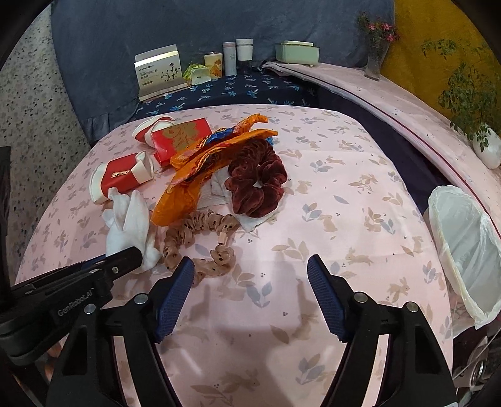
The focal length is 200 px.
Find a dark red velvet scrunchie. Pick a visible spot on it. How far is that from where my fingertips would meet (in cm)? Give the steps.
Where the fingertips would meet: at (253, 264), depth ≈ 12.9 cm
Dark red velvet scrunchie: at (256, 163), depth ≈ 18.8 cm
Forward = object depth − fingertip depth = 18.8 − 12.9 = 5.9 cm
Right of the fingertips ≈ 0.4 cm
Down from the fingertips ≈ -8.3 cm
Distance = √(forward² + right² + down²) = √(5.9² + 0.4² + (-8.3)²) = 10.2 cm
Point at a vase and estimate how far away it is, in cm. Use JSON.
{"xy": [374, 67], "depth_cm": 69.0}
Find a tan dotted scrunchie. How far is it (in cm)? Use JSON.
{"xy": [181, 232], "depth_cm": 18.5}
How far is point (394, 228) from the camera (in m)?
0.185
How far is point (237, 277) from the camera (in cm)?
16.2
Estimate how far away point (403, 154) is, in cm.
45.4
